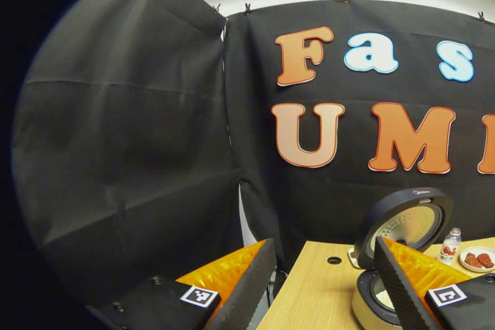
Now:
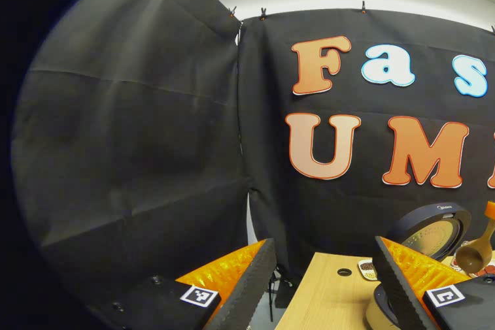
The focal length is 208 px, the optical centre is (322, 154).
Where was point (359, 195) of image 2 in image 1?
[346, 182]
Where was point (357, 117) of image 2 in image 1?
[341, 105]
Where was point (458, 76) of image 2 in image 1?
[442, 62]
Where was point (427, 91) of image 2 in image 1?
[411, 77]
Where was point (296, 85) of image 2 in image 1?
[280, 76]
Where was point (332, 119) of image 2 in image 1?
[316, 108]
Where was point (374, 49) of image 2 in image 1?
[356, 38]
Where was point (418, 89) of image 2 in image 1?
[402, 75]
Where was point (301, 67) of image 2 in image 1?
[284, 59]
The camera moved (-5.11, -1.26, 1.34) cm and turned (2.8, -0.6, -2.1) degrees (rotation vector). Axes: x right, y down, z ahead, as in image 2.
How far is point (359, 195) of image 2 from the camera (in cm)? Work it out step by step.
In image 1: (346, 182)
Lens distortion: too large to triangulate
Depth by eye ≈ 86.8 cm
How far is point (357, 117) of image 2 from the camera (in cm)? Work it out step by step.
In image 1: (341, 105)
Lens distortion: too large to triangulate
Depth by eye ≈ 84.2 cm
